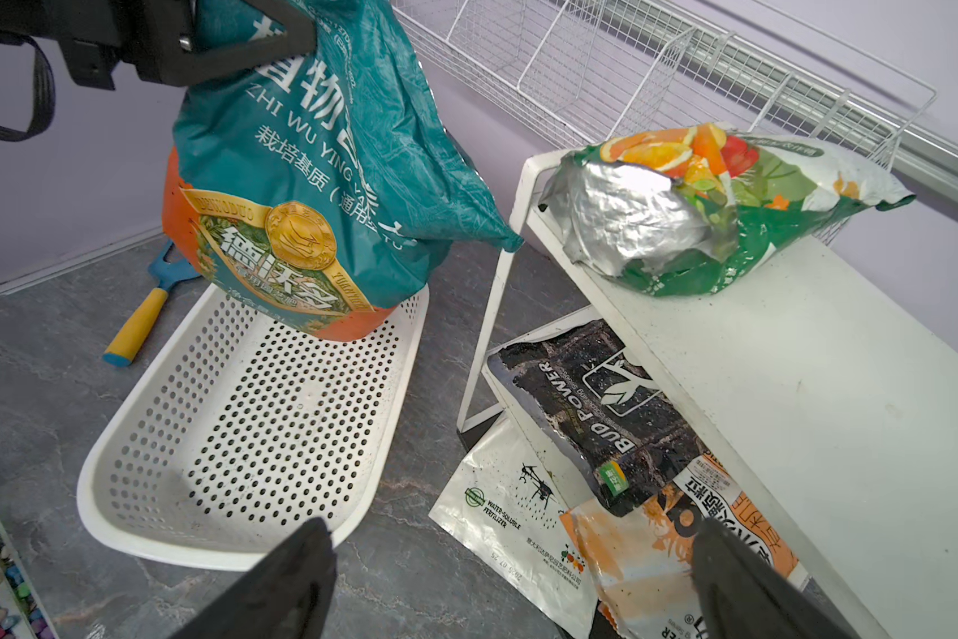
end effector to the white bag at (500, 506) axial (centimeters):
23.8
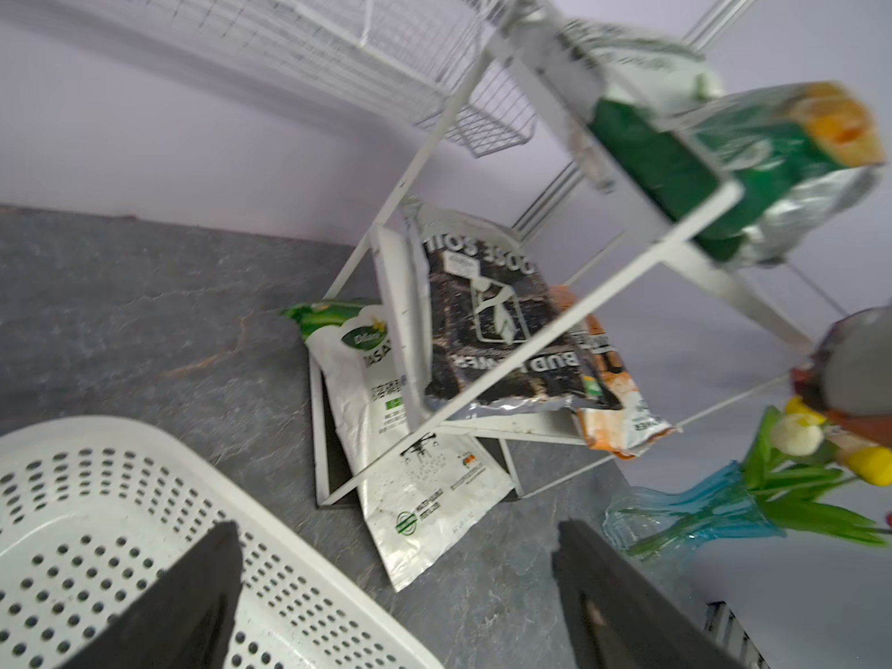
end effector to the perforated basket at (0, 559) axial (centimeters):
8.7
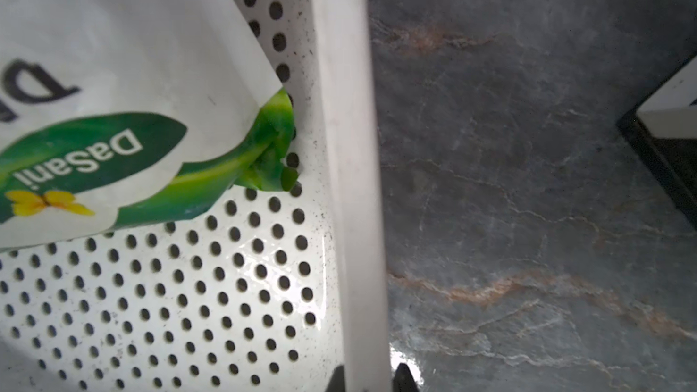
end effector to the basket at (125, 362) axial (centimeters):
5.4
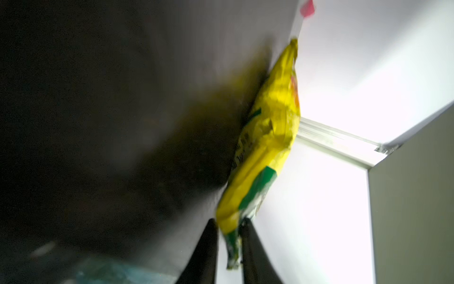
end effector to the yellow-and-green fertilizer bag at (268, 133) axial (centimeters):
2.2
